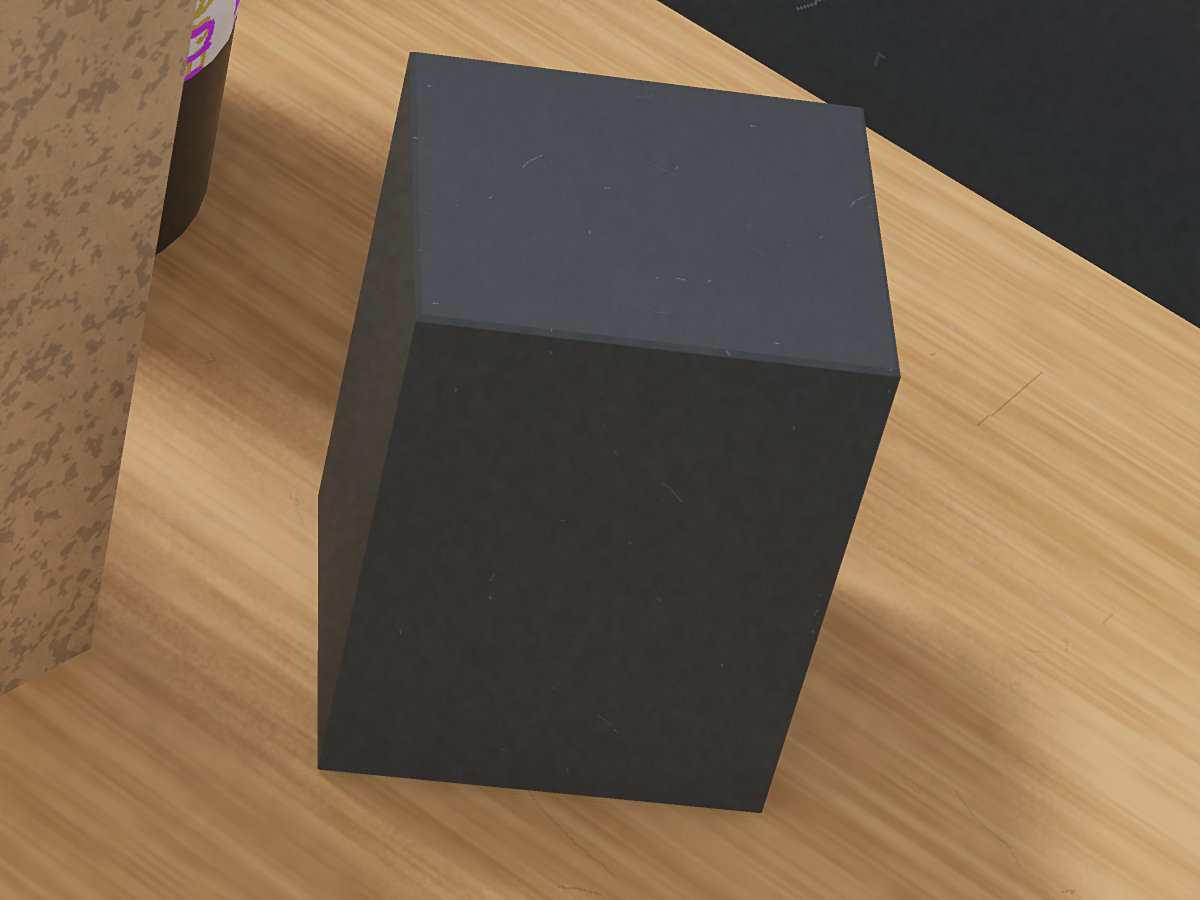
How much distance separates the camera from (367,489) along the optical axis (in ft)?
2.252

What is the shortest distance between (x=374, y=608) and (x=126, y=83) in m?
0.099

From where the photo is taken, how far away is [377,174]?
0.827 metres

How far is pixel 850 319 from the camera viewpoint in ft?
2.188

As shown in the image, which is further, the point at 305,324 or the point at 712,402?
the point at 305,324

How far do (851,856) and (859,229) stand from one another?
0.351 feet

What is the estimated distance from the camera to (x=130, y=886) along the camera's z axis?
2.258 ft

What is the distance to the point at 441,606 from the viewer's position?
27.12 inches

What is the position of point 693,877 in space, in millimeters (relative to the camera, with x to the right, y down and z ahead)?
(15, 68, 712)

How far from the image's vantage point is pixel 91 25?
62.1cm

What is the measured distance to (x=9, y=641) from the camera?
2.311 feet

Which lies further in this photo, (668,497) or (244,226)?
(244,226)

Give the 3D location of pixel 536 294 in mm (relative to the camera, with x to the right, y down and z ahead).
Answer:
(-9, -23, 657)

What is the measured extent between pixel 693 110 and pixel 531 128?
0.028 metres

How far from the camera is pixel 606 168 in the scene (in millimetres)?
682

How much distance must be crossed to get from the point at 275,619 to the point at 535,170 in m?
0.101

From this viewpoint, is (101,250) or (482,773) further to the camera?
(482,773)

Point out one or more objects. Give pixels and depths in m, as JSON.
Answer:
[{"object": "box", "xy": [598, 434], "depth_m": 0.666}]
